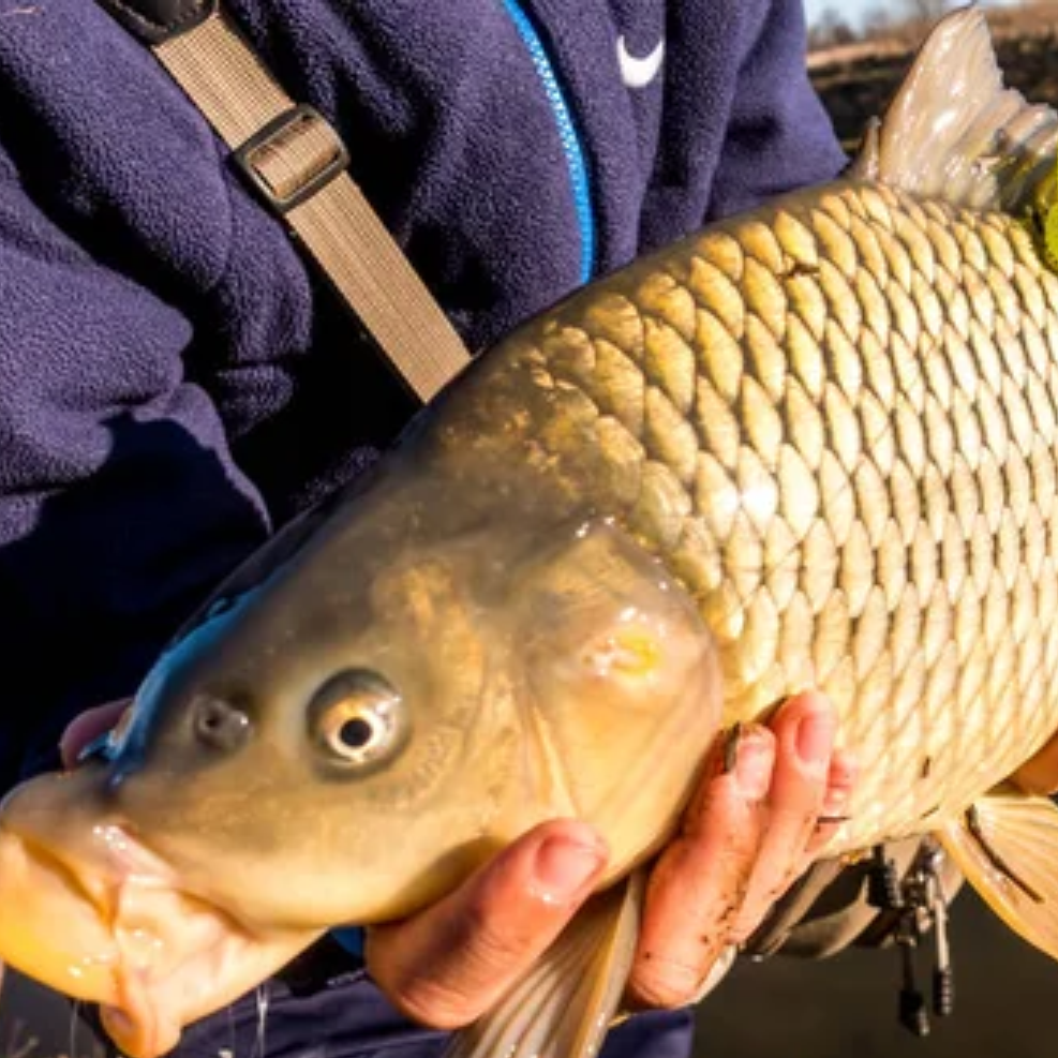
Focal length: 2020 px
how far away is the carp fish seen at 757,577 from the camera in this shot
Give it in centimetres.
Roughly 68.5 cm
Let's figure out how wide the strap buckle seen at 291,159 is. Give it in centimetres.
Roughly 4.1 cm
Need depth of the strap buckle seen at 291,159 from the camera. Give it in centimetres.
Roughly 80.4 cm
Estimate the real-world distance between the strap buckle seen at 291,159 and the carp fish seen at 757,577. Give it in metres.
Roughly 0.281 m
